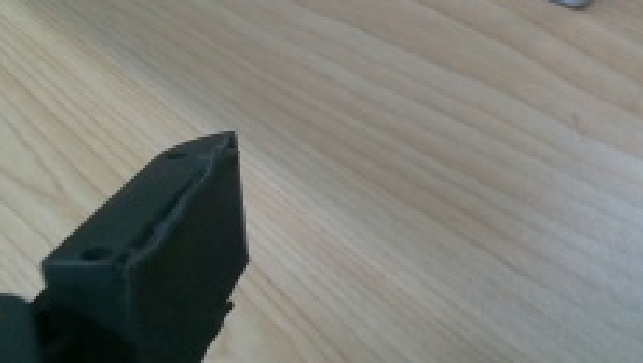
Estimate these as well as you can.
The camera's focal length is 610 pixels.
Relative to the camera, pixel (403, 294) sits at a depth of 0.147m.
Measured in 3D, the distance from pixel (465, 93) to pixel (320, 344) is 0.079m.
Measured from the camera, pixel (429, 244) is 0.152m away.
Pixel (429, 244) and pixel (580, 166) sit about 0.046m from each other.
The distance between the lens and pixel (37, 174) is 0.185m.
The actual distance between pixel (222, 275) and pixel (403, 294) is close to 0.067m.
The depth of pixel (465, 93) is 0.171m.
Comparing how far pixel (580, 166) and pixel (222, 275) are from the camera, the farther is pixel (580, 166).
